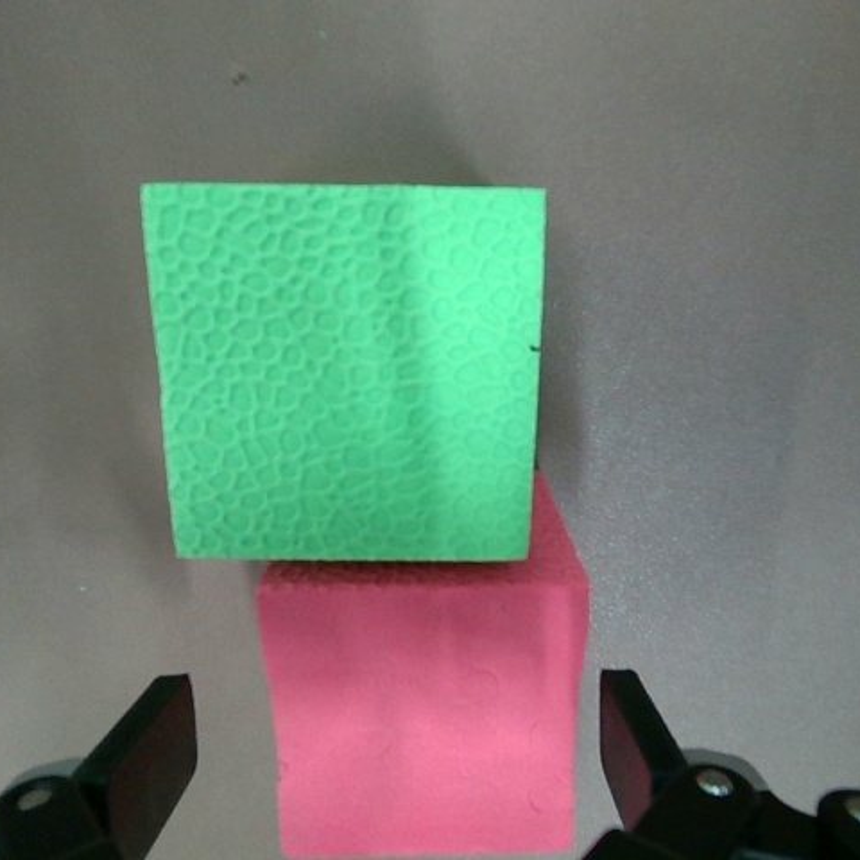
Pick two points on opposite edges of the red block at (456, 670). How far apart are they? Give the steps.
Actual size ≈ 5.8 cm
Opposite edges: (269, 690), (582, 658)
Apparent size = sqrt((582 - 269)^2 + (690 - 658)^2) = 315 px
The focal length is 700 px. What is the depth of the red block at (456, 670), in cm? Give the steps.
Distance = focal length * actual size / apparent size = 700 * 5.8 / 315 = 12.9 cm
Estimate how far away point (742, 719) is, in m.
0.204
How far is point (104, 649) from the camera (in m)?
0.190
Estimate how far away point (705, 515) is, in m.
0.185
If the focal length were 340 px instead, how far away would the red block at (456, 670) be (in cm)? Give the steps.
Distance = focal length * actual size / apparent size = 340 * 5.8 / 315 = 6.3 cm
